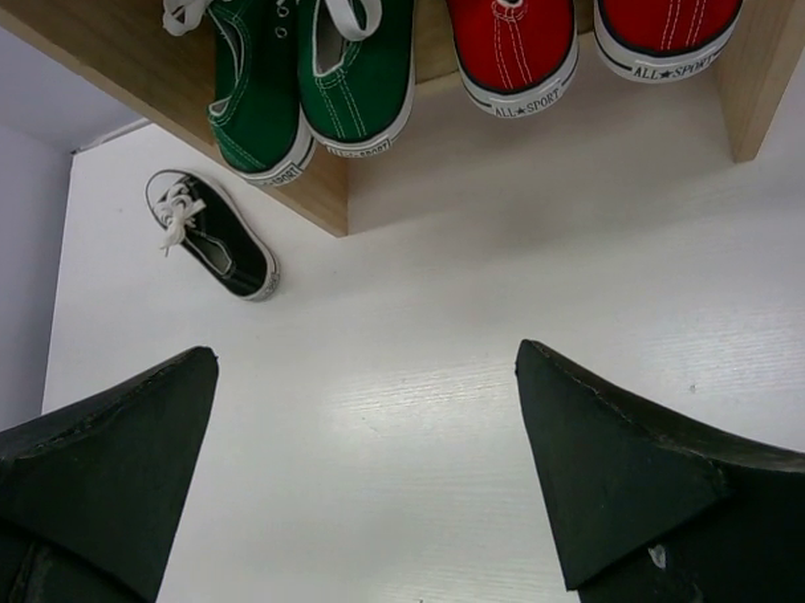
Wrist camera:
Which of the green shoe at (356, 9) or the shelved shoe at (665, 19) does not have the other one to its left, from the camera's view?
=> the green shoe
Suppose something hits the shelved shoe at (665, 19) on the side next to the green shoe at (356, 9). Does the shelved shoe at (665, 19) move left or right in the image?
=> right
